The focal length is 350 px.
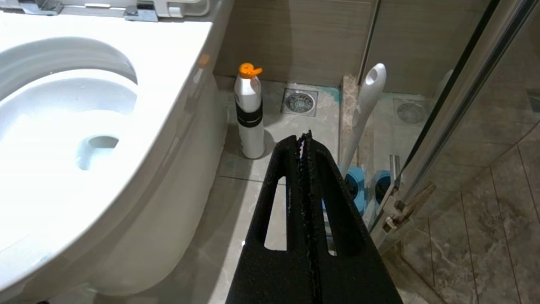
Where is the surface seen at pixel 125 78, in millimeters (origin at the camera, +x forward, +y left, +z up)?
(576, 243, 123)

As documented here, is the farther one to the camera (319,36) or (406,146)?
(319,36)

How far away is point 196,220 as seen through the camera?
29.94 inches

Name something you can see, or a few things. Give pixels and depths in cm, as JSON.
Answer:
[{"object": "bottle", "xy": [249, 112], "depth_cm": 73.9}]

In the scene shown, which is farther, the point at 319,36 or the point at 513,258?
the point at 319,36

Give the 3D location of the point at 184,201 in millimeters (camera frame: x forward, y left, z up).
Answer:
(691, 174, -101)

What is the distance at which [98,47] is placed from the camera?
545mm

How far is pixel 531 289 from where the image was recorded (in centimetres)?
67.0

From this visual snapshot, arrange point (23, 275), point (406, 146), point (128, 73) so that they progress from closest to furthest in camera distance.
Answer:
point (23, 275) → point (406, 146) → point (128, 73)

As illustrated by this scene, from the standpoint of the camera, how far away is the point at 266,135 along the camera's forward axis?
91.1cm

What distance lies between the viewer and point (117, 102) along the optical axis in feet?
1.988

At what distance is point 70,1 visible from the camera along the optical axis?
54.9 cm

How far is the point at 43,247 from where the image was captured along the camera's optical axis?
329 mm

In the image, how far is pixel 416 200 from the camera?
0.422 meters

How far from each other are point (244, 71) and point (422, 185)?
41.7 cm

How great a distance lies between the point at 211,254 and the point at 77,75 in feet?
1.425

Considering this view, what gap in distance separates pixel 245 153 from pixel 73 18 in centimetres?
45.9

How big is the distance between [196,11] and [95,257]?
38.1cm
